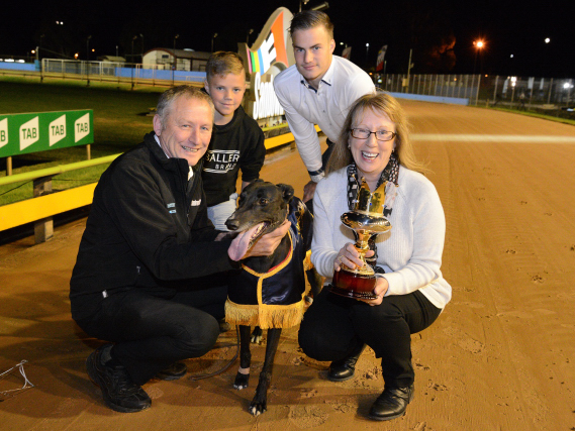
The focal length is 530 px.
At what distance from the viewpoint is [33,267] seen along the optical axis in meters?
4.53

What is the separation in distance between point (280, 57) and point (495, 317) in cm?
1099

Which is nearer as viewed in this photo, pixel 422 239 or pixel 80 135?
pixel 422 239

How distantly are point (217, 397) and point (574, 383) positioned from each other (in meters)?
2.02

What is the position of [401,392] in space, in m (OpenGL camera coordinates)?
(0.58, -0.90, -2.71)

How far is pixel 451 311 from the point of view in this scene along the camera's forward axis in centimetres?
401

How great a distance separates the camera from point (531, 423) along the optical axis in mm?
2637

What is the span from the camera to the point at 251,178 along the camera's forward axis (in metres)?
4.30

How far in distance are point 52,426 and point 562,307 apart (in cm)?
360

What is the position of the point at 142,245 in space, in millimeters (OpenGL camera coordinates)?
(-679, -142, -2479)

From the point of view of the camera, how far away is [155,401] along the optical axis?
2.76m

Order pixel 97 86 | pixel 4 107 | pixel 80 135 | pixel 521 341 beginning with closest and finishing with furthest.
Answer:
pixel 521 341, pixel 80 135, pixel 4 107, pixel 97 86

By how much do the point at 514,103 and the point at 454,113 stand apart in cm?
1029

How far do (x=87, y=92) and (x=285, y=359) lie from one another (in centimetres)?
2899

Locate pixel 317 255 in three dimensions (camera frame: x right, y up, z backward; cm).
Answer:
(16, -22, -285)

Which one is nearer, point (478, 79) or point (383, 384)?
point (383, 384)

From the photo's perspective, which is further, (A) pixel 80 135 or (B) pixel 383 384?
(A) pixel 80 135

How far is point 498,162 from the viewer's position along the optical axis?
1127 centimetres

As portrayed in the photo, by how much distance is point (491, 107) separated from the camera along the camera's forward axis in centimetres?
3788

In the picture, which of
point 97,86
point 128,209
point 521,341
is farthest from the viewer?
point 97,86

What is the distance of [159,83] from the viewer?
130ft

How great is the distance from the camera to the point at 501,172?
10027mm

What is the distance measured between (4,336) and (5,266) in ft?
4.52
